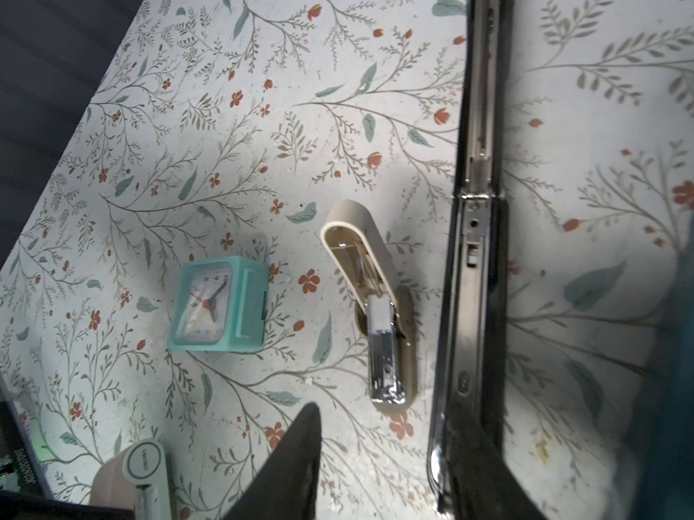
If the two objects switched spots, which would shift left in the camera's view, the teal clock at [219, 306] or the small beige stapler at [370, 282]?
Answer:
The small beige stapler
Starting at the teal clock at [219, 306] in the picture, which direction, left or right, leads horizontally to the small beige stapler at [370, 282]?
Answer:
Right
